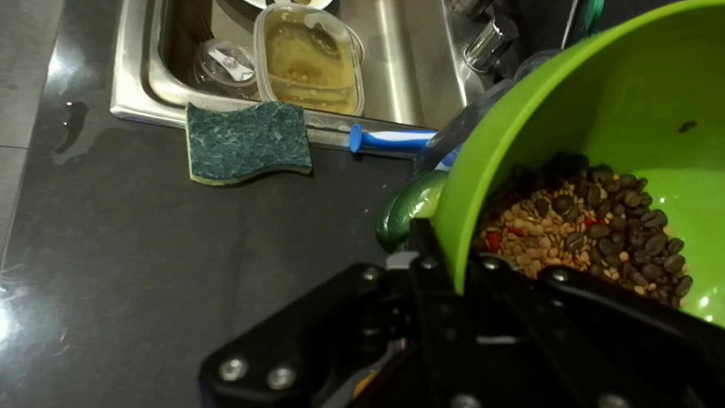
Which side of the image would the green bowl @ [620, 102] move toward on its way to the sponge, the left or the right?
left

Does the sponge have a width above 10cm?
nope

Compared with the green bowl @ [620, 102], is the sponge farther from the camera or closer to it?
farther

